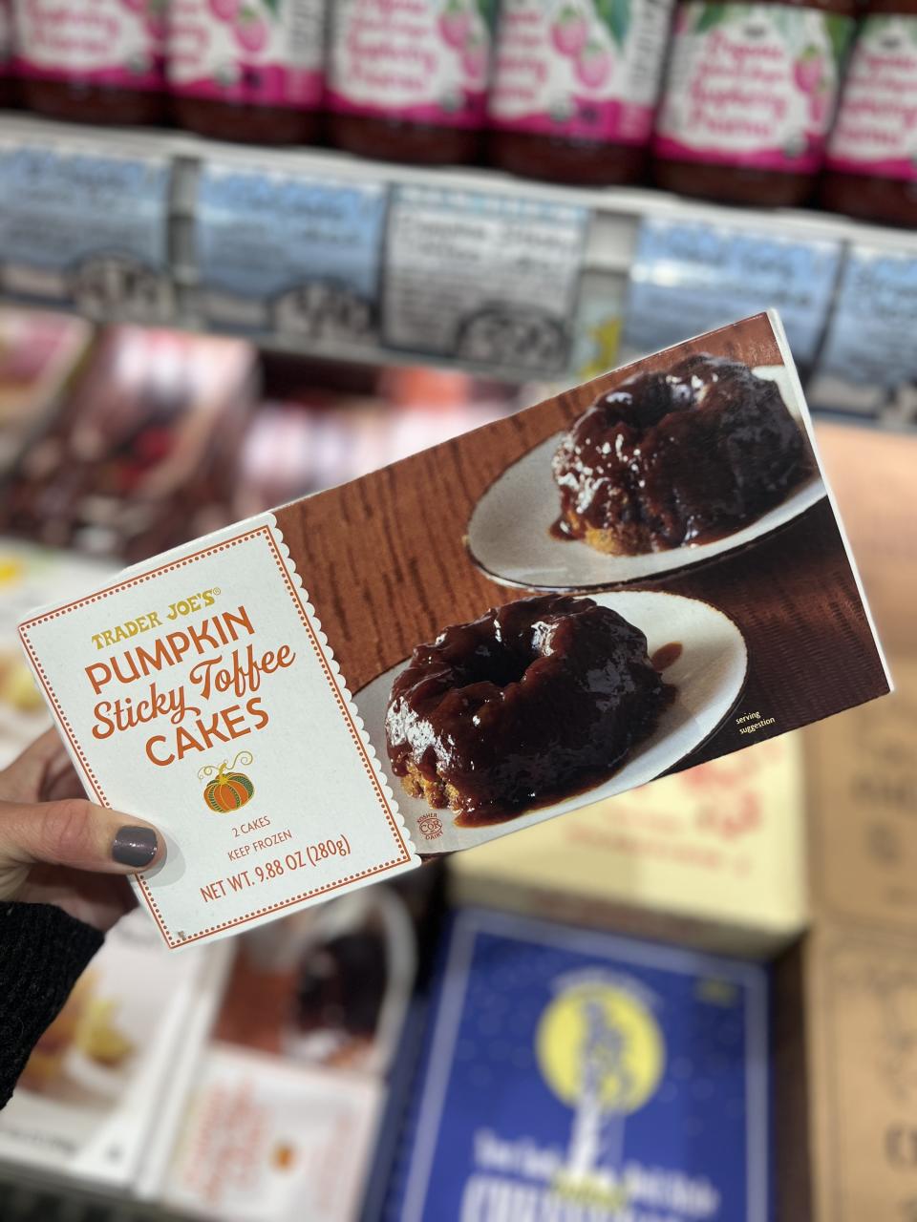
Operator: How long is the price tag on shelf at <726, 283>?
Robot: about 0.088m
